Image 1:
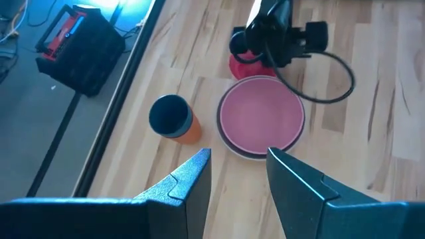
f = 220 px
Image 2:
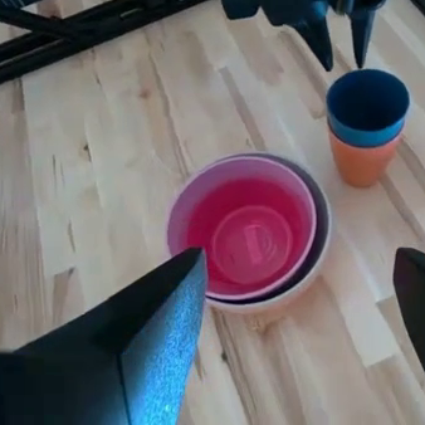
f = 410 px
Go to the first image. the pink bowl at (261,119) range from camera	43 centimetres
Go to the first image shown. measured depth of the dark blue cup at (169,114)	43 centimetres
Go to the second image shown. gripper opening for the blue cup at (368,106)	8 centimetres
